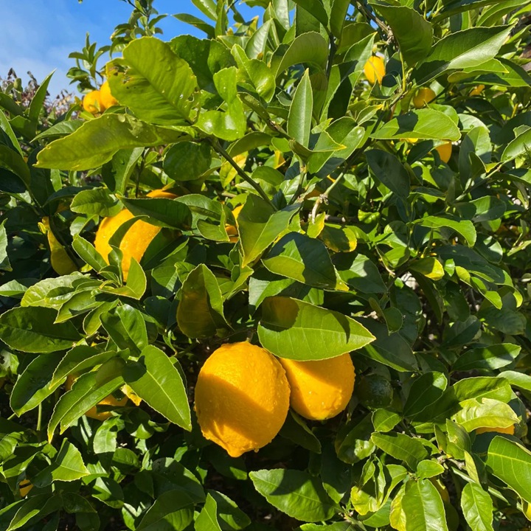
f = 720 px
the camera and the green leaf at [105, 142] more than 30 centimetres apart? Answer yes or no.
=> yes
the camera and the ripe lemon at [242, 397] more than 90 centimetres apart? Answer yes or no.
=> no
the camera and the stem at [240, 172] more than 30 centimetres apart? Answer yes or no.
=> yes
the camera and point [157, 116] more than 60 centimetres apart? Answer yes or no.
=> no
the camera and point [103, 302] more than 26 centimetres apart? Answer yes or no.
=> yes
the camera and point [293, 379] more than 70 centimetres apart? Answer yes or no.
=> no
